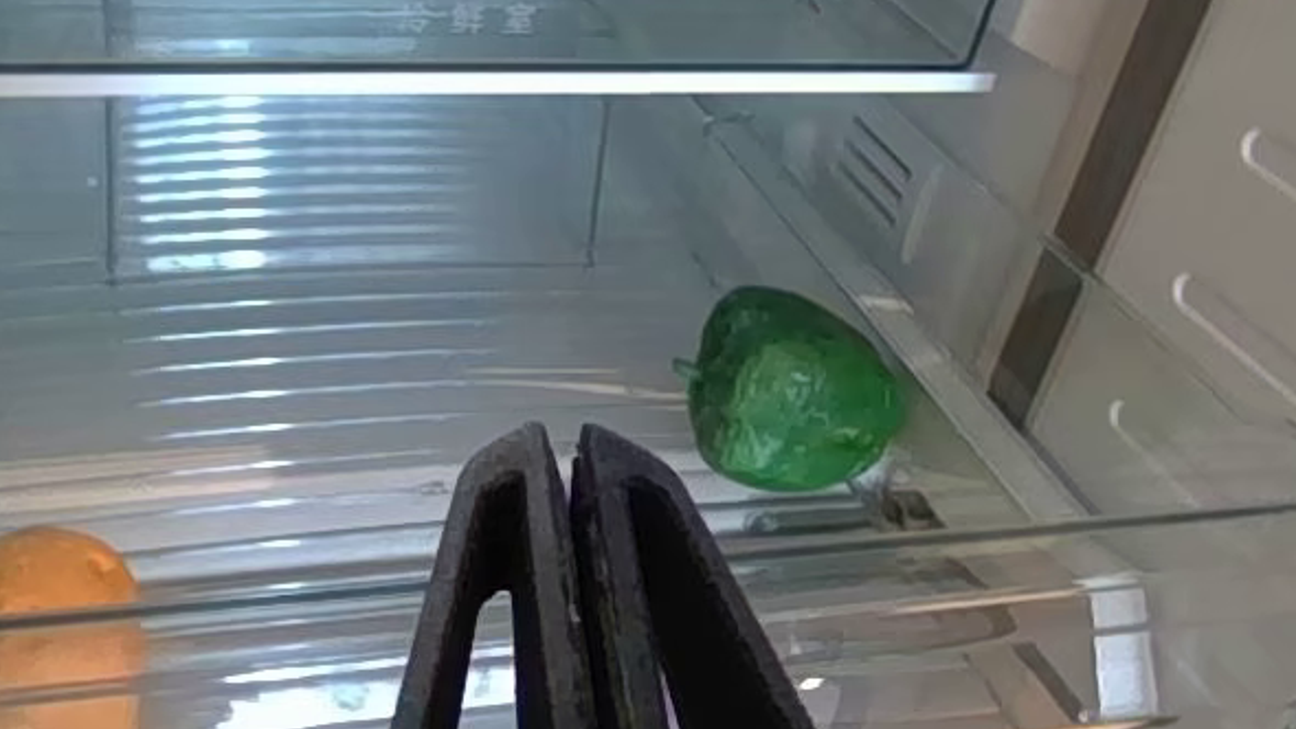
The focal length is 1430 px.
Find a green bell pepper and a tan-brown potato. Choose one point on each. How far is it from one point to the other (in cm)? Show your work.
Green bell pepper: at (789, 385), depth: about 55.4 cm
Tan-brown potato: at (40, 637), depth: about 31.8 cm
Gap across the image: about 23.8 cm
Depth gap = 55.4 - 31.8 = 23.6 cm
Straight-line distance = sqrt(gap across the image^2 + depth gap^2) = sqrt(23.8^2 + 23.6^2) = 33.5 cm
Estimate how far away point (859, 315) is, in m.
0.63
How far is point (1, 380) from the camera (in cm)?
61.9
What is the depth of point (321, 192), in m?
0.72
